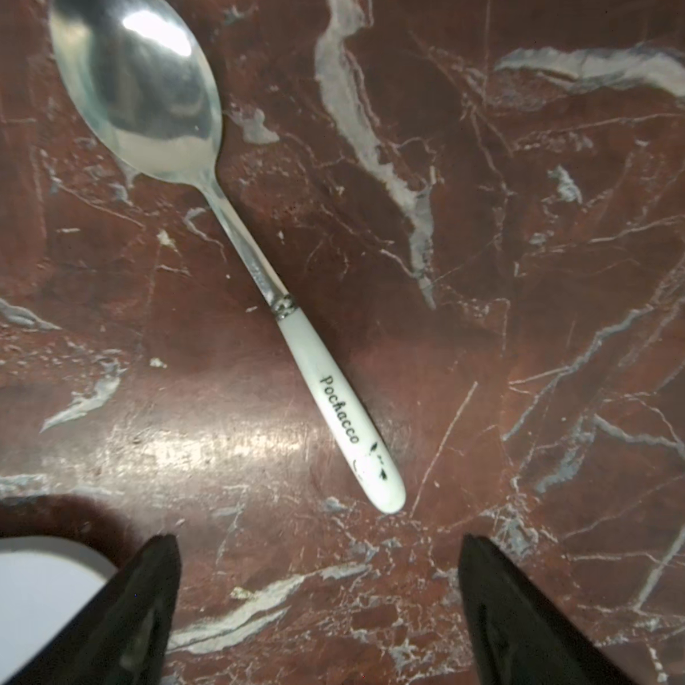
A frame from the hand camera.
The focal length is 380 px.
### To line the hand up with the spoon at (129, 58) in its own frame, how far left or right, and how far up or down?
Left: 5.0 cm; up: 10.3 cm.

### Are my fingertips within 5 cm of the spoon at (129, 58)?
No.

